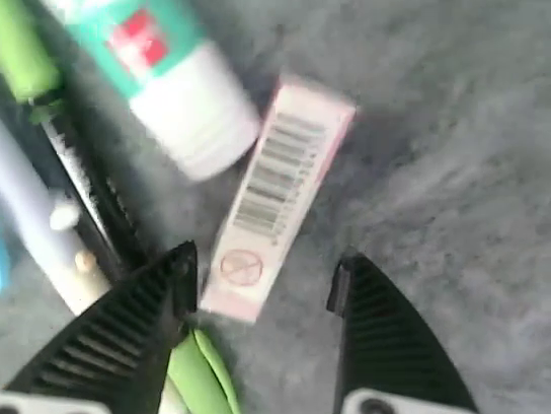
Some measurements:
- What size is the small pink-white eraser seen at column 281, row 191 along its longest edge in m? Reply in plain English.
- Around 0.061 metres long.
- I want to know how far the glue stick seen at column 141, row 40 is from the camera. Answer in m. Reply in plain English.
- Its depth is about 0.084 metres.
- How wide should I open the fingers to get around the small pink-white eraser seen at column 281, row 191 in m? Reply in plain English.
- 0.016 metres, roughly.
